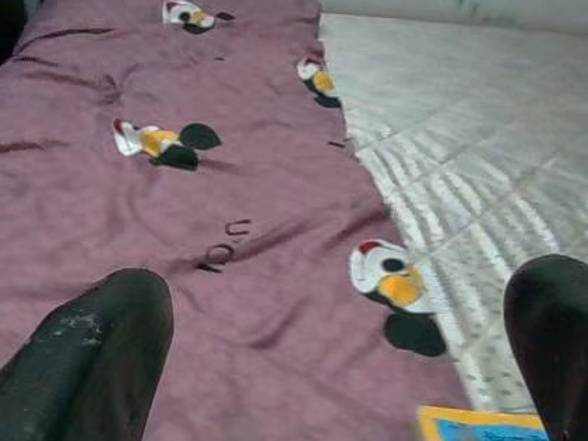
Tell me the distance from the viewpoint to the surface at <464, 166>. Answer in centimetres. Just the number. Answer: 72.8
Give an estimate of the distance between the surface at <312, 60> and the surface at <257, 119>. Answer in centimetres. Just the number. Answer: 18.9
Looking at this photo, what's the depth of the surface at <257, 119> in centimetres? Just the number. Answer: 73.9
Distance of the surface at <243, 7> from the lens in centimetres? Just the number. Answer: 107.7
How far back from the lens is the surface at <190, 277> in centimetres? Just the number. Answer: 46.7
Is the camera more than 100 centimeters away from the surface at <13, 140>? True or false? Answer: False.
